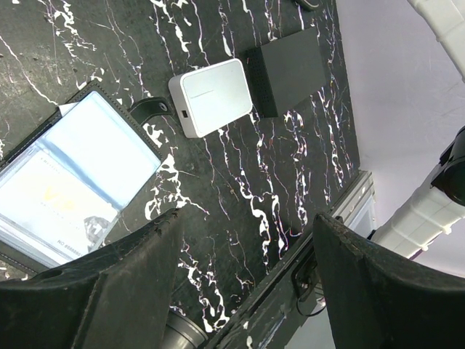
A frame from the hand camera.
Input: What forward advance puts the fingertips level with the card holder at pixel (151, 107) in millimetres?
Output: Roughly 185 millimeters
Input: Checking alignment with the card holder at pixel (151, 107): does the arm go left or right?
Output: Left
